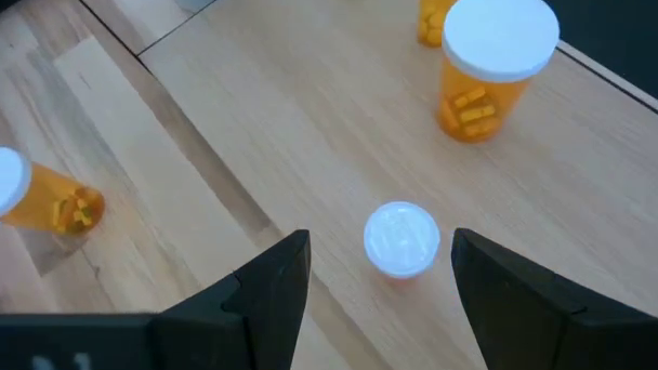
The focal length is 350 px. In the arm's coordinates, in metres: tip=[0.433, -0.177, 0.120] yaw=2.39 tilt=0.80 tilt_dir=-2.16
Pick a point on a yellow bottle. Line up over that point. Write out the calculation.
Yellow bottle: pixel (49, 203)
Spot straight below the gripper: (388, 255)
Gap right in the picture ≈ -0.220 m
Gap up in the picture ≈ 0.052 m
Picture right, in the arm's axes = (cos(yaw), sin(yaw)) = (cos(2.39), sin(2.39)) = (-0.731, 0.683)
Picture up, in the arm's axes = (-sin(yaw), cos(yaw)) = (-0.683, -0.731)
Move = gap right · picture right + gap up · picture up = -0.220 · (-0.731, 0.683) + 0.052 · (-0.683, -0.731) = (0.125, -0.188) m
Target = tip + move = (0.433, -0.177) + (0.125, -0.188) = (0.558, -0.365) m
Distance to move = √(0.125² + (-0.188)²) = 0.226 m
Lined up to begin with (within 0.02 m)? 0.226 ≥ 0.02, so no
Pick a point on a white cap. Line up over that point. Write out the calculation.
White cap: pixel (501, 29)
Spot straight below the gripper: (388, 255)
Gap right in the picture ≈ 0.049 m
Gap up in the picture ≈ 0.087 m
Picture right, in the arm's axes = (cos(yaw), sin(yaw)) = (cos(2.39), sin(2.39)) = (-0.731, 0.683)
Picture up, in the arm's axes = (-sin(yaw), cos(yaw)) = (-0.683, -0.731)
Move = gap right · picture right + gap up · picture up = 0.049 · (-0.731, 0.683) + 0.087 · (-0.683, -0.731) = (-0.095, -0.030) m
Target = tip + move = (0.433, -0.177) + (-0.095, -0.030) = (0.338, -0.207) m
Distance to move = √((-0.095)² + (-0.030)²) = 0.100 m
Lined up to begin with (within 0.02 m)? 0.100 ≥ 0.02, so no
